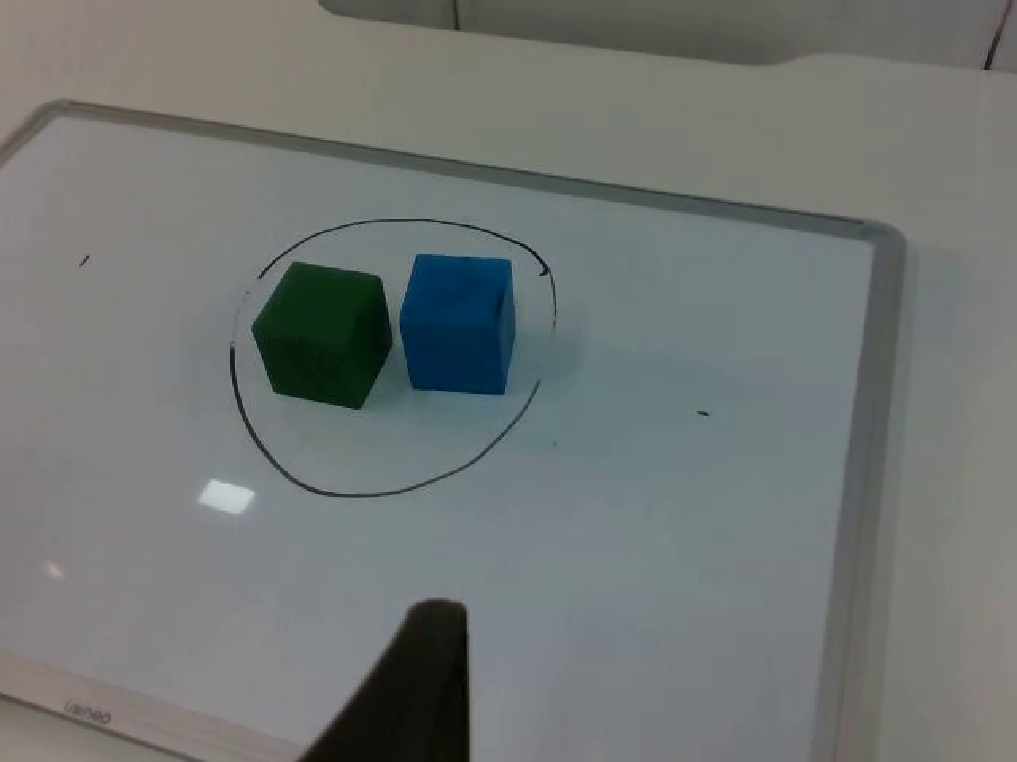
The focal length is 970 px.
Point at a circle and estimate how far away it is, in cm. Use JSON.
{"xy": [410, 437], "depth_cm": 47.7}
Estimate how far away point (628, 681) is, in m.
0.389
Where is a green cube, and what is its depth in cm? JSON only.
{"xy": [323, 332], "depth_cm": 45.8}
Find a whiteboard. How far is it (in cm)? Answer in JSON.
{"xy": [641, 519], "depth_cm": 44.0}
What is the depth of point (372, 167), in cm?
62.7
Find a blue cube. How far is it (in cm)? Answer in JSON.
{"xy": [456, 318], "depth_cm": 45.4}
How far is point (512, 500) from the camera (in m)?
0.450
